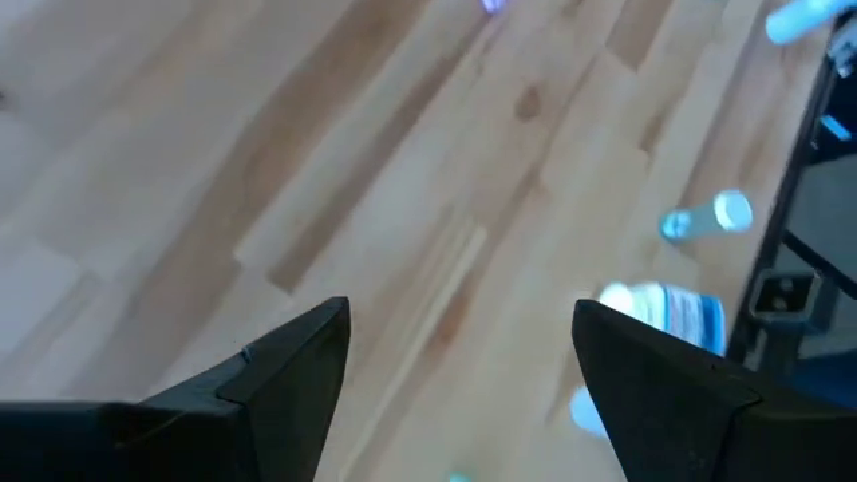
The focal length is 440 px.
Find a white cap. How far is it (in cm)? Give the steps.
Position in the image: (733, 209)
Opposite edges: (733, 190), (733, 230)
Size in the image = 230 − 190 = 40 px
Actual size ≈ 2.9 cm
Distance from the camera = focal length × actual size / size in the image = 440 × 2.9 / 40 = 31.9 cm
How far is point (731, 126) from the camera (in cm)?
40.9
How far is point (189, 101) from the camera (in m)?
0.27
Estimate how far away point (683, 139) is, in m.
0.39
